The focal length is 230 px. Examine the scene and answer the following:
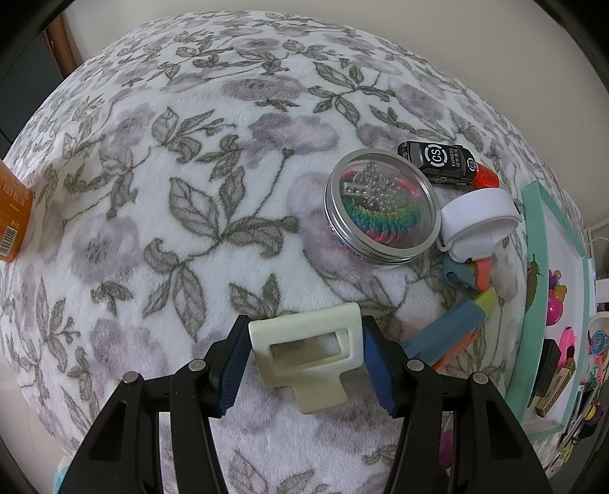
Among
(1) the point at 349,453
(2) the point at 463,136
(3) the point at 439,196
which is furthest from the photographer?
(2) the point at 463,136

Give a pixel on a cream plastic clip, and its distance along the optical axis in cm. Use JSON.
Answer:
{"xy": [304, 357], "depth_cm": 11.4}

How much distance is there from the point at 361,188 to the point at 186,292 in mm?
115

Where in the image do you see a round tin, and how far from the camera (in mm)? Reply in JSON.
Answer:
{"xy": [381, 209], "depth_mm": 118}

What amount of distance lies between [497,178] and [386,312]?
0.180 m

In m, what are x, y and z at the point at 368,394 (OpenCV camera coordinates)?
(0.039, 0.080, 0.120)

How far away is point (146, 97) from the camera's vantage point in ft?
0.516

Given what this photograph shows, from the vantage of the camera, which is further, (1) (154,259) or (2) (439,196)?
(2) (439,196)

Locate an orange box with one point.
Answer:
(12, 217)

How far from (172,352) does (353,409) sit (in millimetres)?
111

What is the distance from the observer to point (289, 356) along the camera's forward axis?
0.112 meters

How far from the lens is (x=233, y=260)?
0.131 meters

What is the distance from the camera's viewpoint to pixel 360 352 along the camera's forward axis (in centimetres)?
10.4

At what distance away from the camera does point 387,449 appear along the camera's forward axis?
0.111m

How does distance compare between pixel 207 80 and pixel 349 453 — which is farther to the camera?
pixel 207 80

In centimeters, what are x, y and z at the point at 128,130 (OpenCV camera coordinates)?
(-16.2, -12.1, 14.5)

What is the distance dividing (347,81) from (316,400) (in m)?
0.274

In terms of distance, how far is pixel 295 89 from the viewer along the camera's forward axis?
0.573 feet

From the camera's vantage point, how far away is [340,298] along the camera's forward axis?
0.133 m

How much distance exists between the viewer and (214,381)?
67 mm

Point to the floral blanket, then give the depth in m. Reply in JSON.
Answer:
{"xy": [171, 227], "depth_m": 0.131}
